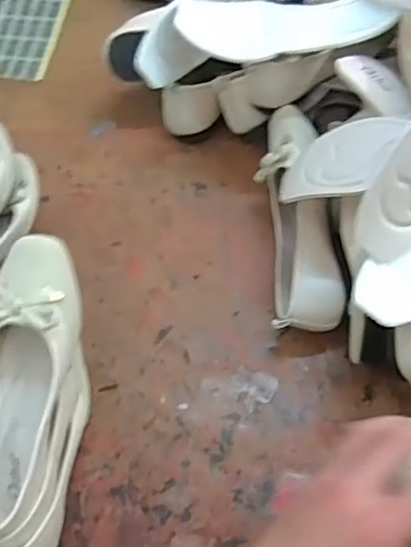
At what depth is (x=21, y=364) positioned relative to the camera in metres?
0.515

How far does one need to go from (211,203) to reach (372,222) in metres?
0.268

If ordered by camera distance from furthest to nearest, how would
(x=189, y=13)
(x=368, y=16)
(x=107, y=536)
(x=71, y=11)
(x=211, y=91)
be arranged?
(x=71, y=11) > (x=211, y=91) > (x=189, y=13) > (x=368, y=16) > (x=107, y=536)

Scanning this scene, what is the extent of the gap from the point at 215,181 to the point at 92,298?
0.212 meters

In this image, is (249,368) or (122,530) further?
(249,368)

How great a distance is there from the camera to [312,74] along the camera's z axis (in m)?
0.658

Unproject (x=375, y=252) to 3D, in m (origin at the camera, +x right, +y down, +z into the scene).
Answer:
(0.147, -0.016, 0.493)

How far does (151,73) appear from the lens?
679mm

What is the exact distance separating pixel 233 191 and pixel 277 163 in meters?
0.096

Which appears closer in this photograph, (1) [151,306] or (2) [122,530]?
(2) [122,530]

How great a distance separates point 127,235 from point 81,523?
0.329m

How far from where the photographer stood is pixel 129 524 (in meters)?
0.524

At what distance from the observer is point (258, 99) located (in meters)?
0.677

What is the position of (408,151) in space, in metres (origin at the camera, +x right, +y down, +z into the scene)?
(0.166, -0.097, 0.474)

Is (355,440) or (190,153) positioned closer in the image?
(355,440)

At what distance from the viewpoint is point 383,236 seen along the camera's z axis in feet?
1.601

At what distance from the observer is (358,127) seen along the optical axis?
55.2 cm

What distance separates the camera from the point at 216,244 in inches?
27.07

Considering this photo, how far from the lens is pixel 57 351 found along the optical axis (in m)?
0.478

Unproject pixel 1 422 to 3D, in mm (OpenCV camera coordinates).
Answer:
(-181, 134, 509)

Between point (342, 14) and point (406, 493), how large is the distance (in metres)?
0.491

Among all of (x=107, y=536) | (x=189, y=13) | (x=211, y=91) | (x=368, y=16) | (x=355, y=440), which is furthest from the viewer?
(x=211, y=91)

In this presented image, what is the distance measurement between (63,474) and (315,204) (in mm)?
365
